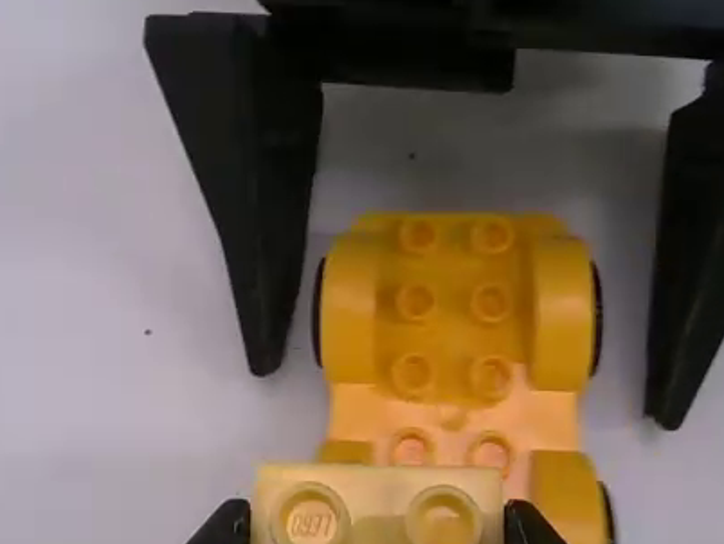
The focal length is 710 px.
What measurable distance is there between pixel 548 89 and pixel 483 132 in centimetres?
2.3

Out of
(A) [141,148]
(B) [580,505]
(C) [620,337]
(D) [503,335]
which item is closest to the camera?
(B) [580,505]

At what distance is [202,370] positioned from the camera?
176mm

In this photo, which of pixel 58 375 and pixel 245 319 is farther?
pixel 58 375

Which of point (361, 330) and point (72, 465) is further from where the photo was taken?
point (72, 465)

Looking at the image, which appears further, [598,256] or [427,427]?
[598,256]

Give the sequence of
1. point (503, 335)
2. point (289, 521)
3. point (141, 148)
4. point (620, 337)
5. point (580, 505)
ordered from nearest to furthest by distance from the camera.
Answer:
point (289, 521) < point (580, 505) < point (503, 335) < point (620, 337) < point (141, 148)

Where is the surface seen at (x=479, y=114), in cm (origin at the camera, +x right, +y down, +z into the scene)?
(3.3, -4.4, 19.7)

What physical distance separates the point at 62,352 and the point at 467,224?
10.9 centimetres

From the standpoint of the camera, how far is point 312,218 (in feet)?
0.623

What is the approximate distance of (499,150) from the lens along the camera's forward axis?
0.192 metres

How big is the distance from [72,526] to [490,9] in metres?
0.145

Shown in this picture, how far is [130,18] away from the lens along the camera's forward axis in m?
0.226

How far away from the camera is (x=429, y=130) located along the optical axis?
0.645ft

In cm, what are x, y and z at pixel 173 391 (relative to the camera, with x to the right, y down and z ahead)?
(-4.7, 3.0, 17.4)

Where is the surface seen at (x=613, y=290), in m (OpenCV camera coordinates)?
(0.062, 0.005, 0.173)

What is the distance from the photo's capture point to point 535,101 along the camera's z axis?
19.7 centimetres

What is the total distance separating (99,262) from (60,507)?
6.4cm

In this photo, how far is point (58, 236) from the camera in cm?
19.6

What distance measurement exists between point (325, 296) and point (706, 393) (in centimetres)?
9.2

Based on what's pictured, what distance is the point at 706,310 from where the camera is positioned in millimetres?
136

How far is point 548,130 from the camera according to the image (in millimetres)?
193

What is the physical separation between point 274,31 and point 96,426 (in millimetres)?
104
